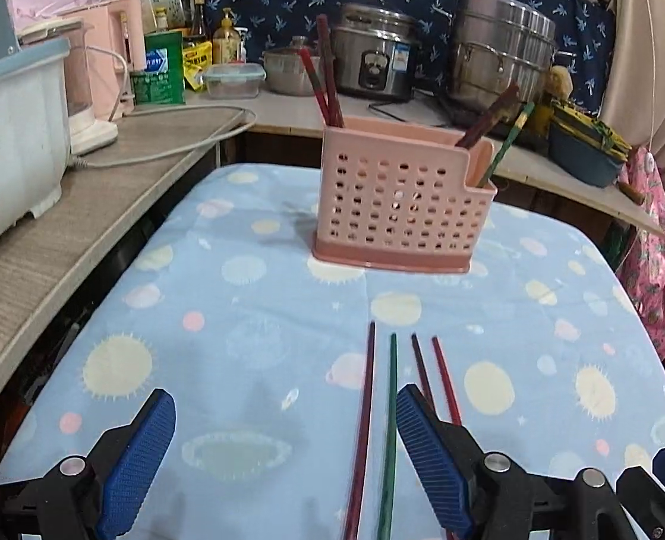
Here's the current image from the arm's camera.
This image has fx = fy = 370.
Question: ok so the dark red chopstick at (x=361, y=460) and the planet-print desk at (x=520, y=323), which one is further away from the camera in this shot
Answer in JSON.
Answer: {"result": "planet-print desk"}

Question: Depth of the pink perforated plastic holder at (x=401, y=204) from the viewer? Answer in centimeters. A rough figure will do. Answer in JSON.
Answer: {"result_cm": 35}

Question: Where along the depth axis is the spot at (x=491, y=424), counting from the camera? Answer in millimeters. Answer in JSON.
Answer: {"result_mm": 257}

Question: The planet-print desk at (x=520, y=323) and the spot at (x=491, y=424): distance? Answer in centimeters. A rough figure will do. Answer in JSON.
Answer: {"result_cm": 13}

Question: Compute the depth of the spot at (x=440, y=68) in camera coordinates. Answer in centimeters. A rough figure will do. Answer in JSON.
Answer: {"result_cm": 107}

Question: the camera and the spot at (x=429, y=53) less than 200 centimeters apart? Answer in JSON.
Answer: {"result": true}

